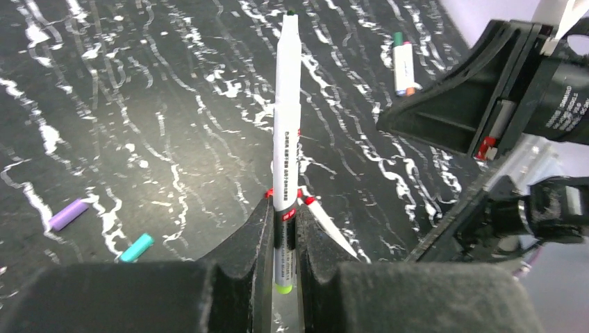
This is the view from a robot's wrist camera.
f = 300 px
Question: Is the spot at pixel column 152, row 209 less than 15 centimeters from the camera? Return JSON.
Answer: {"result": false}

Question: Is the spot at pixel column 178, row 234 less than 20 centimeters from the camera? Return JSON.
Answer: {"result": false}

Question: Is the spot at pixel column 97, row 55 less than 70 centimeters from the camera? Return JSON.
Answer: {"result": true}

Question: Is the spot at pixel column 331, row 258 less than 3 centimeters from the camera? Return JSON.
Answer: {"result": false}

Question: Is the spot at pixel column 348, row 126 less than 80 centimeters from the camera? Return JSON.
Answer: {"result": true}

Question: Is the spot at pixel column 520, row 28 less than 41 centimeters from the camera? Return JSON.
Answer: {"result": true}

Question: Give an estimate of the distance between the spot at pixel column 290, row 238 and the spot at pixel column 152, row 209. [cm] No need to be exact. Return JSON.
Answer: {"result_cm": 22}

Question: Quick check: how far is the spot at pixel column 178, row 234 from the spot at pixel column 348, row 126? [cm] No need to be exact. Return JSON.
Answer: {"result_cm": 27}

